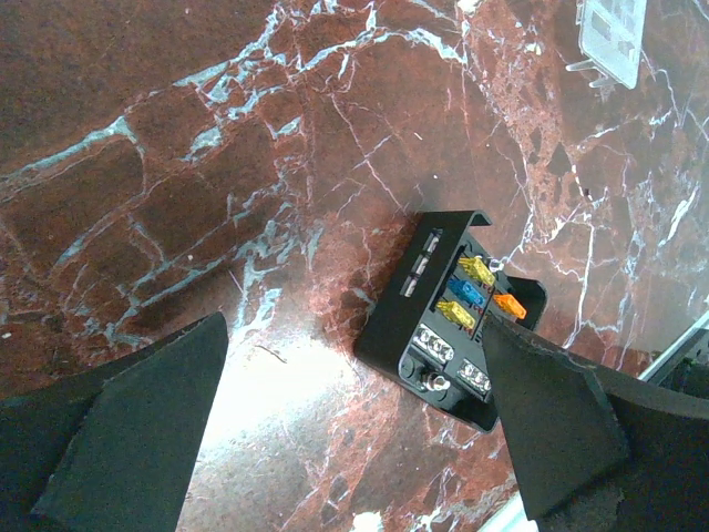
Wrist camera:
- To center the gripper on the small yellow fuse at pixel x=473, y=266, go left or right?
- For the small yellow fuse at pixel x=473, y=266, it's right.
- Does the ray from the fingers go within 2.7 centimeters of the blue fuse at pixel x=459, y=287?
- no
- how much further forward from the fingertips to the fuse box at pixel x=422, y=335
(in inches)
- Something like 0.8 inches.
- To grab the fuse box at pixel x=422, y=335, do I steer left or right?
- Right, I think.
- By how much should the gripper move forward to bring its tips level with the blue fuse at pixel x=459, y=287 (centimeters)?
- Roughly 4.1 centimeters.
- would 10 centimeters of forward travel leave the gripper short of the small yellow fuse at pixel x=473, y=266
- no
